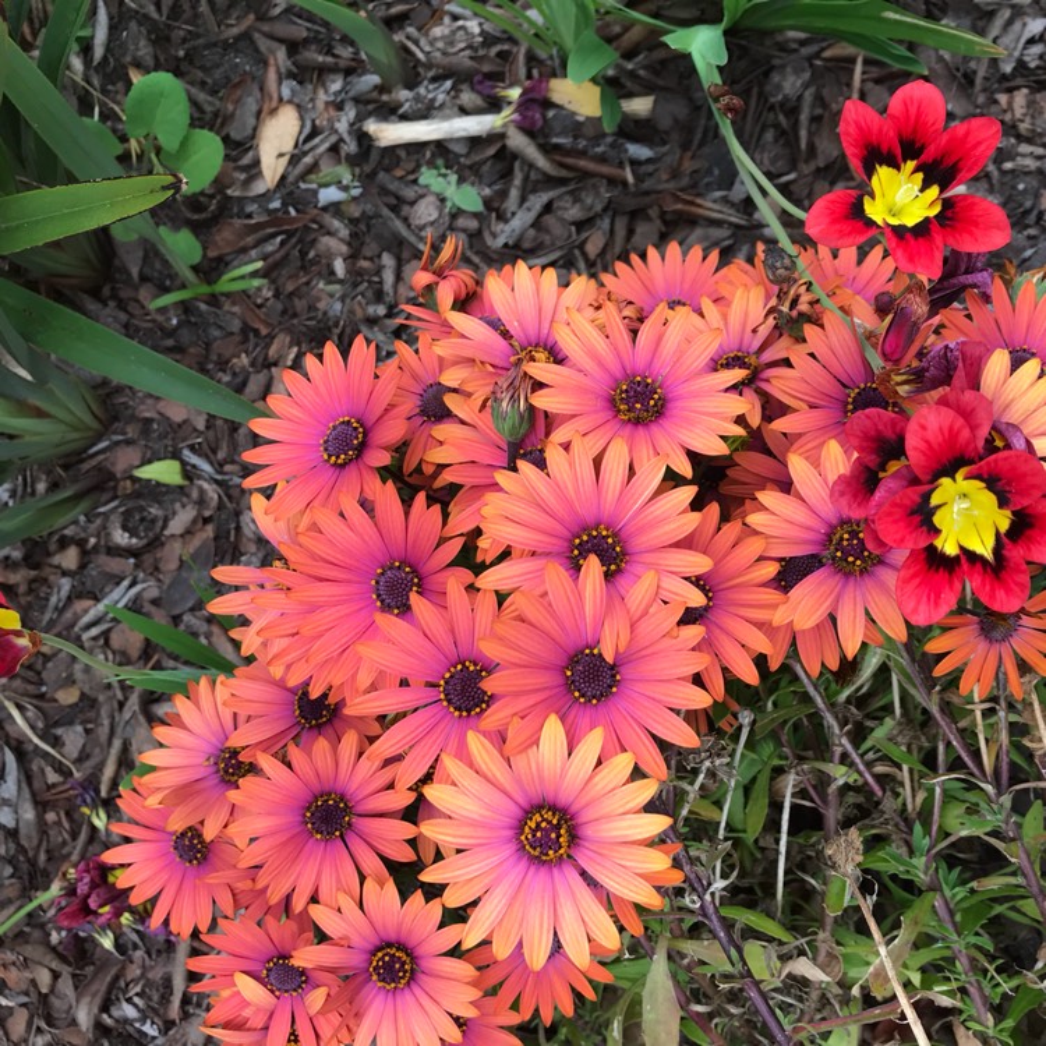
- The red petal @ [960, 152] — how long is it?
- Approximately 2.4 cm
- the pink daisy flower @ [544, 844], width
- Approximately 6.0 cm
- Determine whether the dried leaf @ [278, 141] is narrower than 4 cm. Yes or no?
- Yes
- With the gripper opened to 3 cm, will the red petal @ [960, 152] fit between the fingers? Yes or no?
- Yes
- Edge to edge, how wide is the red flower @ [912, 183]?
- Approximately 4.7 cm
